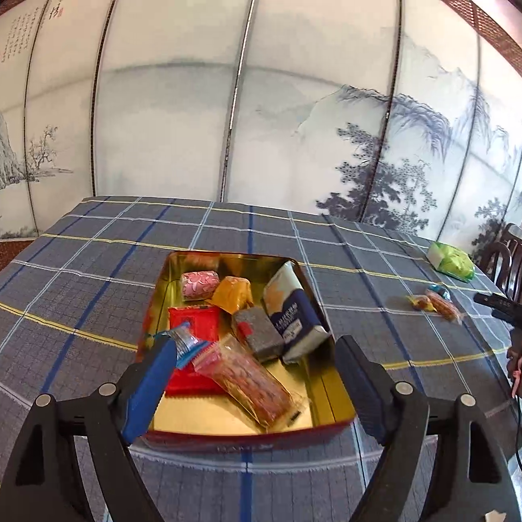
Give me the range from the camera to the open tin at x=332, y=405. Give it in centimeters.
19.5 cm
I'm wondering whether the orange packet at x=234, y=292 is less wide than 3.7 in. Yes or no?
yes
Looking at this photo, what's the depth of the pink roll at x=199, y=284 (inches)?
12.2 in
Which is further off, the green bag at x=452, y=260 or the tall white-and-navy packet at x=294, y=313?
the green bag
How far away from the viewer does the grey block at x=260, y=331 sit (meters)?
0.255 m
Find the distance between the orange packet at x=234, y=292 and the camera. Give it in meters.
0.282 m
